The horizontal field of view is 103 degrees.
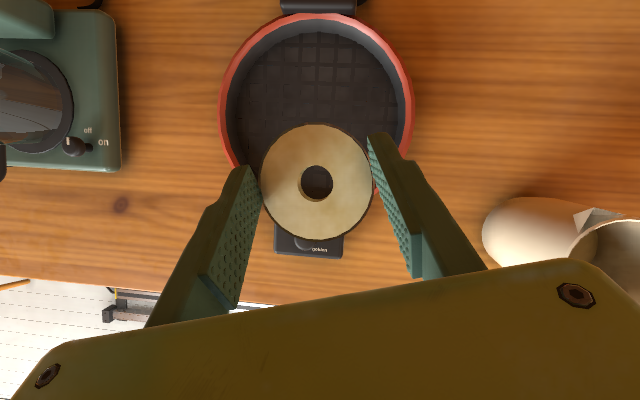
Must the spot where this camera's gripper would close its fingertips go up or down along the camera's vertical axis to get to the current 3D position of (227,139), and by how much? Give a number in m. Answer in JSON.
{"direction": "up", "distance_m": 0.040}

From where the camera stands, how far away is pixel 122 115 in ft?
1.060

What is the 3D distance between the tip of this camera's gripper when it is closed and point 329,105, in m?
0.143

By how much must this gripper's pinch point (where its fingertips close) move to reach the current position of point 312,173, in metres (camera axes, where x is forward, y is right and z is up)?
(0.131, -0.003, 0.006)

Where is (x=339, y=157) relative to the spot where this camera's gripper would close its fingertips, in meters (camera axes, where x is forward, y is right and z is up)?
(-0.009, 0.015, 0.000)

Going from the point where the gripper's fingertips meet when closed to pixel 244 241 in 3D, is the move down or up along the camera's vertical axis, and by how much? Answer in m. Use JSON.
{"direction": "down", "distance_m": 0.039}

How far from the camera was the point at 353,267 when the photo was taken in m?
0.321

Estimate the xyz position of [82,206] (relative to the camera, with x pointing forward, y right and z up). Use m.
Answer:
(0.345, -0.317, -0.009)

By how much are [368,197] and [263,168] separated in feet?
0.192

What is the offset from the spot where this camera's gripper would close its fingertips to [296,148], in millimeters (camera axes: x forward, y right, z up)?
(-8, -8, 6)

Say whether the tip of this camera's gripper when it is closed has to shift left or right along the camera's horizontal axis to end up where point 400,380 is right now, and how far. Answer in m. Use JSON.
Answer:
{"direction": "right", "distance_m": 0.016}

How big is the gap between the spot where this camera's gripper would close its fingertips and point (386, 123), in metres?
0.149

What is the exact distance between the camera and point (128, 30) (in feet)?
1.013

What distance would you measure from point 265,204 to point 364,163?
0.190 ft

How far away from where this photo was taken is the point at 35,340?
1462 mm

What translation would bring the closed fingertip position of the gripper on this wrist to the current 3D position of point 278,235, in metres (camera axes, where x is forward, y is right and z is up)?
(0.142, -0.041, -0.061)

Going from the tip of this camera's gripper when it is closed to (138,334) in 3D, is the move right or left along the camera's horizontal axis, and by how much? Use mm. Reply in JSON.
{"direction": "left", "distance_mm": 33}

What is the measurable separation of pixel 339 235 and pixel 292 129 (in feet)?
0.207

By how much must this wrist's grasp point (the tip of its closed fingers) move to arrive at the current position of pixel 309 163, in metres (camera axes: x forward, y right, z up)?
(-0.007, -0.001, -0.002)

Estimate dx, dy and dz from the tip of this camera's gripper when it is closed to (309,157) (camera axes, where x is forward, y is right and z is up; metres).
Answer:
(-0.008, -0.001, 0.001)
